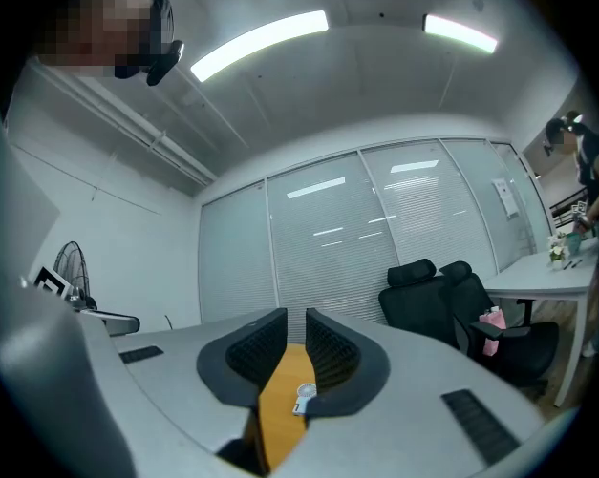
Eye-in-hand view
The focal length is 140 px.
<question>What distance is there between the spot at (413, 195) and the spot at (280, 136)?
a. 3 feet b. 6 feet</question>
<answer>b.</answer>
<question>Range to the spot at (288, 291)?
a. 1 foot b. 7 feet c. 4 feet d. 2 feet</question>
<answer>c.</answer>
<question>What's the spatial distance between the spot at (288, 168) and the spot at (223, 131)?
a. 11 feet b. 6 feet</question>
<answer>b.</answer>
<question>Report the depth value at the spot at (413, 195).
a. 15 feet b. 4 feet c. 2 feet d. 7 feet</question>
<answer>b.</answer>
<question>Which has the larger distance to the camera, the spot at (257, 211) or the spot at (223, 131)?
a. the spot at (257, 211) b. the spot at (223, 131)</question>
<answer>b.</answer>
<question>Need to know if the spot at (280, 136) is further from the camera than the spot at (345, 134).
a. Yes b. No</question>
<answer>a.</answer>
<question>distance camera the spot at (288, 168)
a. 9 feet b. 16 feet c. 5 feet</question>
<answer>c.</answer>
